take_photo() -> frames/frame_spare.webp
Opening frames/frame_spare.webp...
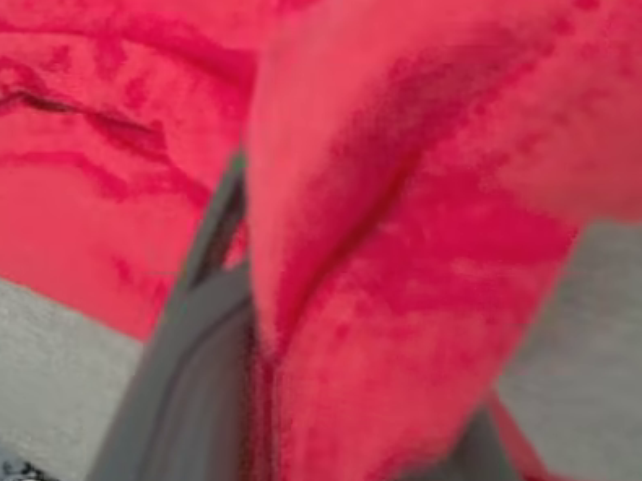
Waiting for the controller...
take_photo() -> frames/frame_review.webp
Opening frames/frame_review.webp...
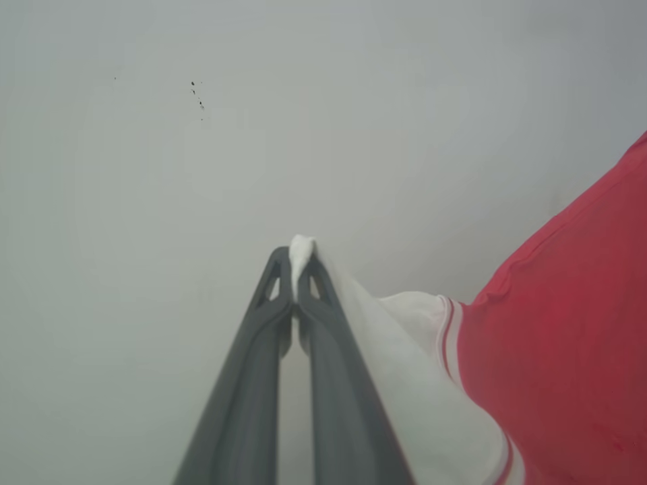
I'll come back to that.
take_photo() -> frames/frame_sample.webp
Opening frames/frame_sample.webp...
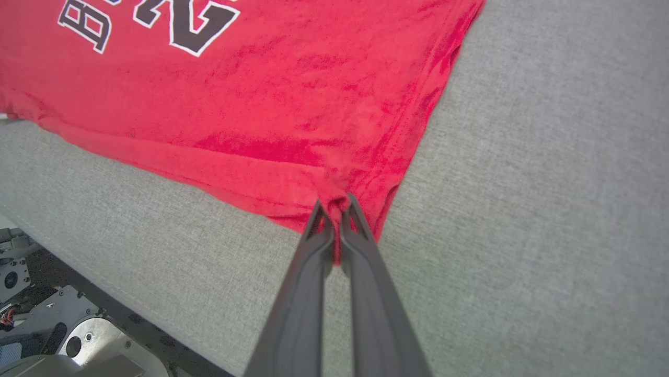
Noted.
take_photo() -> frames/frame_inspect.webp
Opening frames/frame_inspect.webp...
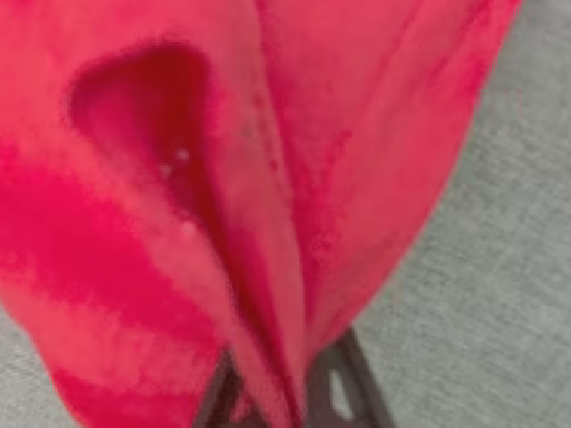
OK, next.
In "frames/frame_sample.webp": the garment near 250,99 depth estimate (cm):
15.9
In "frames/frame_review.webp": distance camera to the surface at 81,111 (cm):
34.5
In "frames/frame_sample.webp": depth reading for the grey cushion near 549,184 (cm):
14.1
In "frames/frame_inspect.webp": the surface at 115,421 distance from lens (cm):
15.0
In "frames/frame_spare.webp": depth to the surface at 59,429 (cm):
25.2
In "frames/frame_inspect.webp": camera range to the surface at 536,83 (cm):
14.5
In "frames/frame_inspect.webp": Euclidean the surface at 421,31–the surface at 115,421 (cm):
10.1
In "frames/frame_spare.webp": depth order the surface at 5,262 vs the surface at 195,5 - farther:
surface at 5,262
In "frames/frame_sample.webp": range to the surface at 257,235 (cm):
14.7
